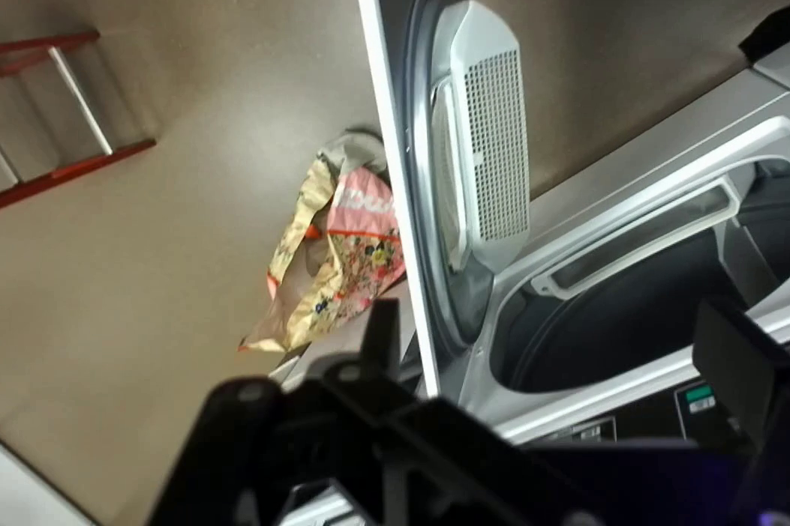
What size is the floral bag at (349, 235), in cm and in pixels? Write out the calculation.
Physical size ≈ 48.5 cm
Edge pixels: (304, 347), (375, 174)
Size in pixels = √((375 − 304)² + (347 − 174)²) = 187 px
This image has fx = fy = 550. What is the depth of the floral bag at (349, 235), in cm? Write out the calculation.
Depth = focal length × physical size / size in pixels = 550 × 48.5 / 187 = 142.6 cm
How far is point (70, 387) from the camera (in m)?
2.246
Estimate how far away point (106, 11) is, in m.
1.453
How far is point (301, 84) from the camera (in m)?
1.416
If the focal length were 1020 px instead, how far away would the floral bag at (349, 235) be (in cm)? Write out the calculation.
Depth = focal length × physical size / size in pixels = 1020 × 48.5 / 187 = 264.5 cm
